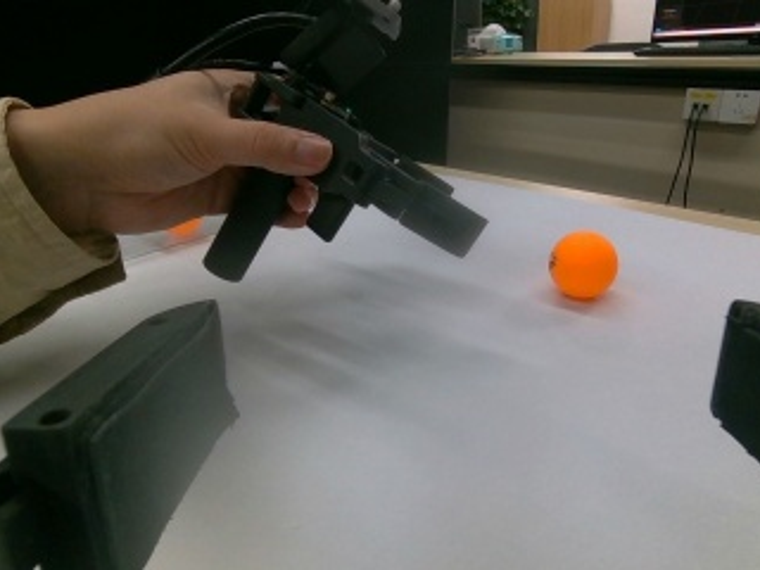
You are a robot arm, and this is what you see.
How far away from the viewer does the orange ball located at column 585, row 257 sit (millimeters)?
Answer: Roughly 291 millimeters
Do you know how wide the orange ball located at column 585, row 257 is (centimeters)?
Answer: Roughly 3.8 centimeters
